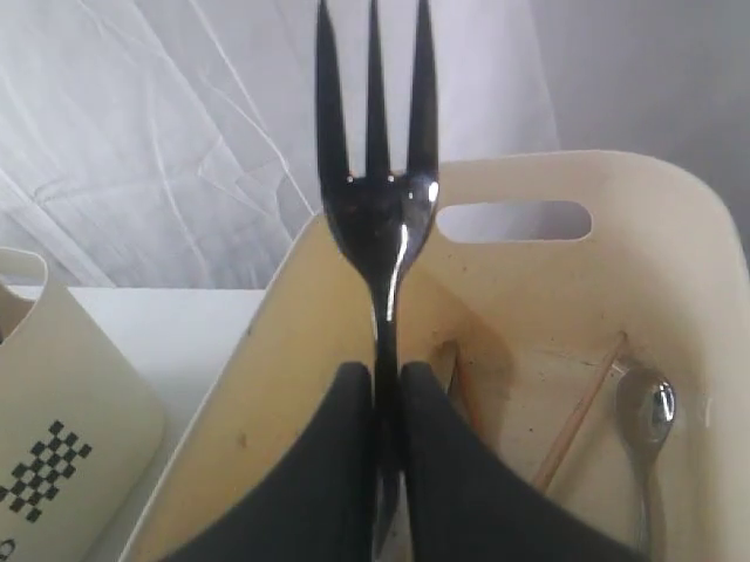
gripper translation to the steel spoon located at <647, 410>: Right 5.8 inches / down 4.4 inches / forward 6.2 inches.
